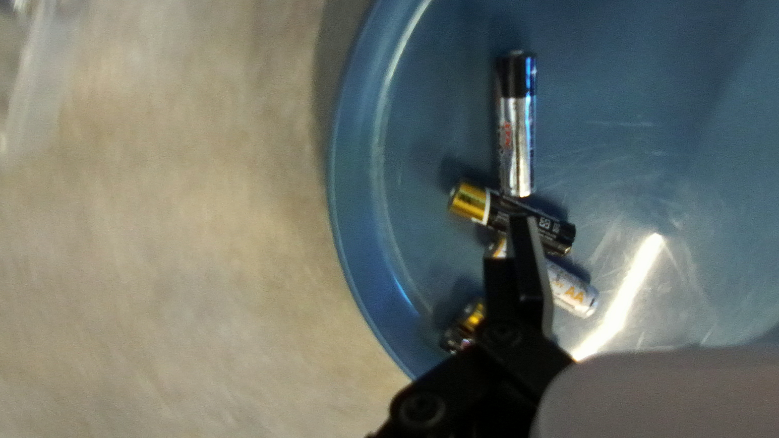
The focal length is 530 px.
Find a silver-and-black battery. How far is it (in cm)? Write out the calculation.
Pixel: (518, 126)
Opposite edges: (513, 196), (515, 51)
Size in the image = sqrt((515 - 513)^2 + (196 - 51)^2) = 145 px
True size: about 5.1 cm
Distance from the camera = focal length * true size / size in the image = 530 * 5.1 / 145 = 18.6 cm
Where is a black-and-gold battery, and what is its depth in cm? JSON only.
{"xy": [474, 203], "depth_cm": 19.2}
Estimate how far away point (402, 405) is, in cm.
9.5
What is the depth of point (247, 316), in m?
0.227
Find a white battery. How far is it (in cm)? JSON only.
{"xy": [575, 291], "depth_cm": 21.2}
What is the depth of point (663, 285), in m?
0.222
